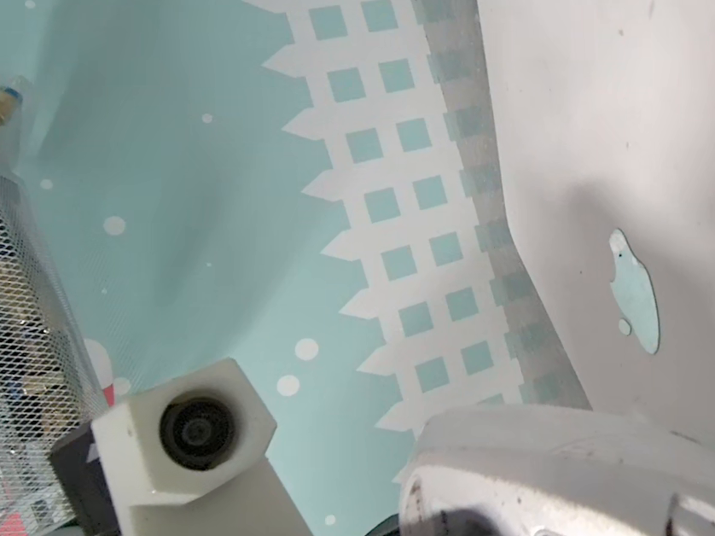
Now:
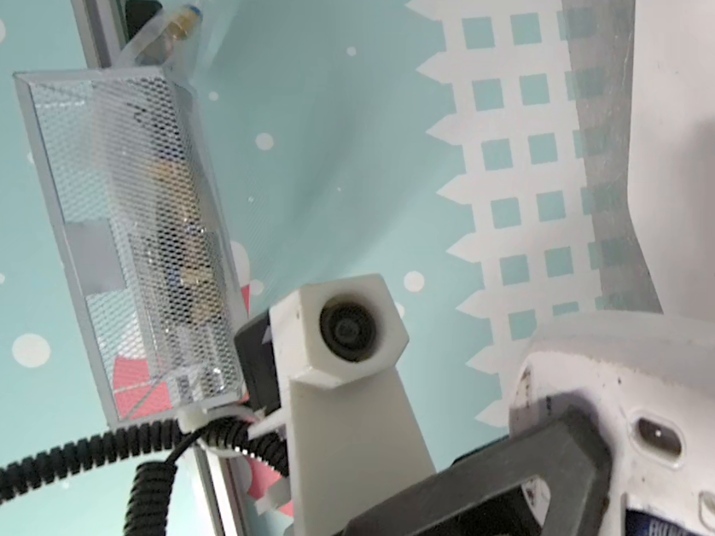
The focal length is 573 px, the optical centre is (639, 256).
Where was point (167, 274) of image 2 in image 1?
[5, 385]
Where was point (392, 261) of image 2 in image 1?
[278, 332]
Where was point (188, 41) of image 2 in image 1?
[6, 126]
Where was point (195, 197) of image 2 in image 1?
[33, 295]
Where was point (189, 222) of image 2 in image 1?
[28, 323]
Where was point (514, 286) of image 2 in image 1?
[417, 336]
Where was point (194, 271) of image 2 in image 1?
[40, 377]
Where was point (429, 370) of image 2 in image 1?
[333, 439]
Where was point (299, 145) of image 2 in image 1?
[157, 224]
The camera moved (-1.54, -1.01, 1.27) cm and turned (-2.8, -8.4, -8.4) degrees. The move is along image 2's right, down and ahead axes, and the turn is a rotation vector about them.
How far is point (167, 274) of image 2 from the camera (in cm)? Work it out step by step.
In image 1: (5, 385)
Lens distortion: small, but non-square pixels can throw off triangulation
Depth by eye ≈ 44.9 cm
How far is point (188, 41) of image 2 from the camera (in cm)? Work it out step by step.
In image 1: (6, 126)
Lens distortion: small, but non-square pixels can throw off triangulation
Depth by eye ≈ 46.0 cm
